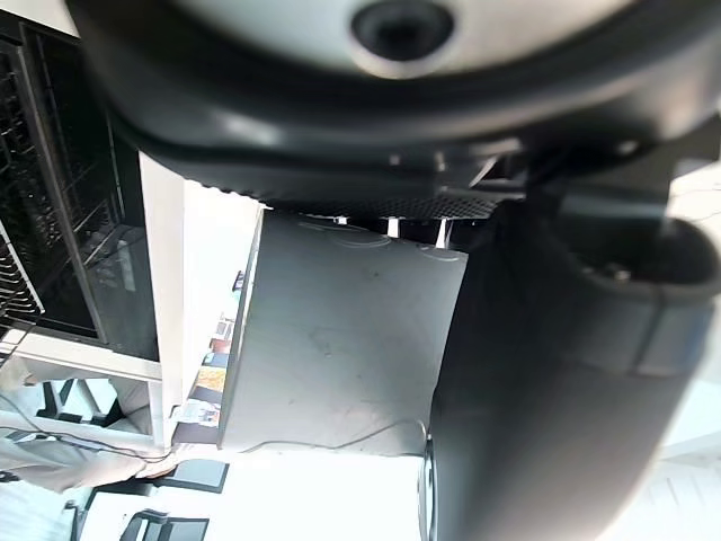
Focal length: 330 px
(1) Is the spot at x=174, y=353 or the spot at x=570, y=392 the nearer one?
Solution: The spot at x=570, y=392.
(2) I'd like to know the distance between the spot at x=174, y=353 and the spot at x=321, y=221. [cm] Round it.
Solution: 66 centimetres.
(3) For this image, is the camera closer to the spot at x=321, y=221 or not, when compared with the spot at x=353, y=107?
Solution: No.
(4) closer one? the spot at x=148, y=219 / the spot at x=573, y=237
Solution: The spot at x=573, y=237.
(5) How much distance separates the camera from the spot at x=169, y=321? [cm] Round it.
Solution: 53 centimetres.
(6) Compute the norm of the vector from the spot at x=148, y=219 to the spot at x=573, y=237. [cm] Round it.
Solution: 43 centimetres.
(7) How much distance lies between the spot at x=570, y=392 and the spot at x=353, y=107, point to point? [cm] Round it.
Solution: 5 centimetres.
